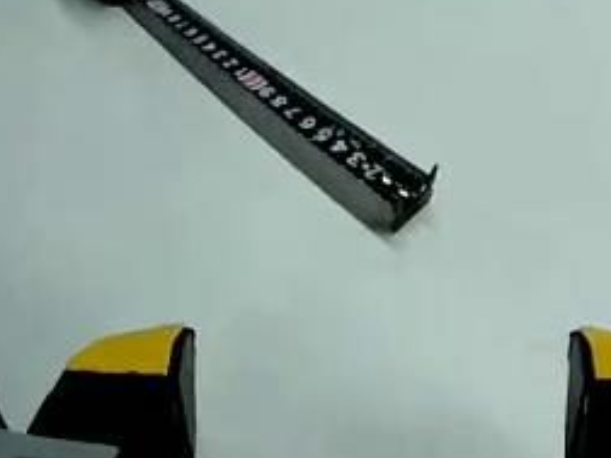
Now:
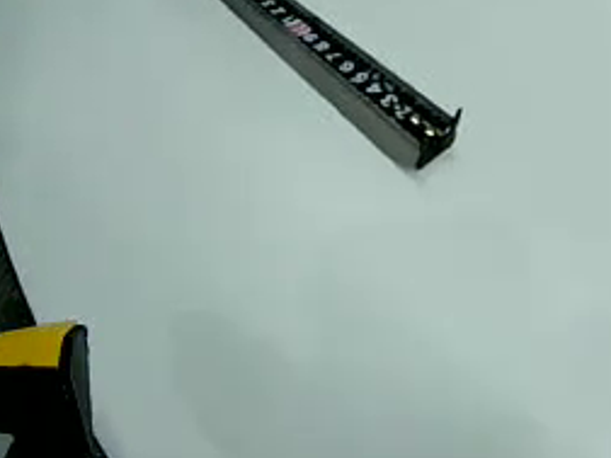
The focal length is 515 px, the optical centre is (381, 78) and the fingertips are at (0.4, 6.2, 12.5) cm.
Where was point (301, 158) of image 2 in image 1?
[265, 228]
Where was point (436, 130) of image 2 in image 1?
[410, 190]
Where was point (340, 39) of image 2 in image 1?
[299, 93]
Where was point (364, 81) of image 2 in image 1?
[328, 138]
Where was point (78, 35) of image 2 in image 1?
[24, 97]
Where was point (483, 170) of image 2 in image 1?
[463, 227]
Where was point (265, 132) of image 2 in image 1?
[224, 200]
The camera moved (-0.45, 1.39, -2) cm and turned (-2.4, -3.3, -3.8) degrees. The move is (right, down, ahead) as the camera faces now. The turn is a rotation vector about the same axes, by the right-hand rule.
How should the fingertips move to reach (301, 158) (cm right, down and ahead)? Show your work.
In image 1: (265, 228)
Lens distortion: too large to triangulate
Depth by eye ≈ 22.4 cm
Right of the camera = (x - centre x) × depth / focal length = (301 - 381) × 22.4 / 515 = -3.5 cm
Down from the camera = (y - centre y) × depth / focal length = (158 - 78) × 22.4 / 515 = 3.5 cm
Offset = (right, down, depth) - fingertips = (-3.5, 3.5, 22.4) - (0.4, 6.2, 12.5) = (-3.9, -2.7, 9.9) cm
Is that point where the fingertips would close? no
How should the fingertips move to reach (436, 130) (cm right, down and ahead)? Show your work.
In image 1: (410, 190)
Lens distortion: small
With the camera's turn undone = (410, 190) rotated by (2.4, 3.3, 3.8) degrees = (433, 171)
Disparity in y = 171 - 130 = 41 px
Pixels from centre = 171 - 78 = 93 px
Depth = (focal length × move down - pixels from centre × move ahead) / disparity = (515 × 1.39 - 93 × (-2)) / 41 = (715.85 - (-186)) / 41 = 901.85 / 41 = 22.0 cm
Right of the camera = (x - centre x) × depth / focal length = (436 - 381) × 22.0 / 515 = 2.3 cm
Down from the camera = (y - centre y) × depth / focal length = (130 - 78) × 22.0 / 515 = 2.2 cm
Offset = (right, down, depth) - fingertips = (2.3, 2.2, 22.0) - (0.4, 6.2, 12.5) = (1.9, -4.0, 9.5) cm
Is that point where the fingertips would close? no
